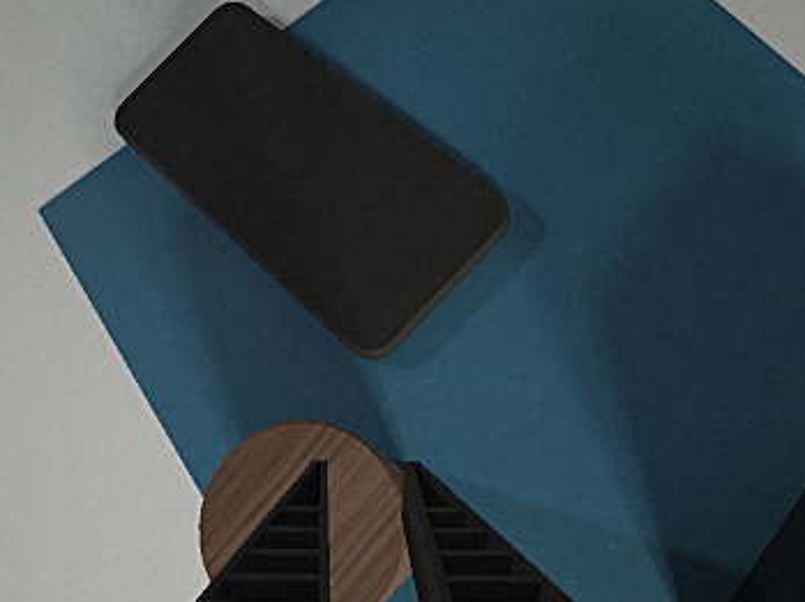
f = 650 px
### how far to the cylinder from gripper tips in each direction
[millimetres] Just the number. Use signs: + is left and down and forward.
2, 12, 11

### How far should I advance the hand so its fingertips are level with the phone? [millimetres] Just the number.
130

### Vertically, in the tool's frame, how far is it from the tool tip's line to the phone? [millimetres] Just the number. Count down as positive.
-55

### Could you work out how far sideways the hand needs to shift to line up with the phone? [millimetres] Just the number. Use signs: + is left.
12

